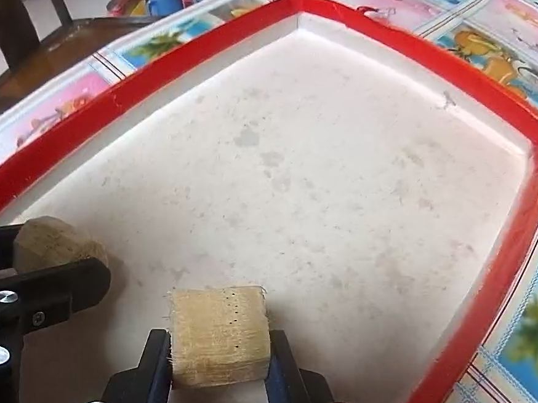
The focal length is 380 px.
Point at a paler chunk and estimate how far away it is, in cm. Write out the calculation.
Location: (220, 346)
Endpoints: (171, 340), (270, 335)
Size in pixels = √((270 − 171)² + (340 − 335)²) = 99 px
True size ≈ 2.8 cm
Distance from the camera = focal length × true size ÷ size in pixels = 380 × 2.8 ÷ 99 = 10.7 cm
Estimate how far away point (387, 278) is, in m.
0.140
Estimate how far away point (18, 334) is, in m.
0.091
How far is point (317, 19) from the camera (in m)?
0.226
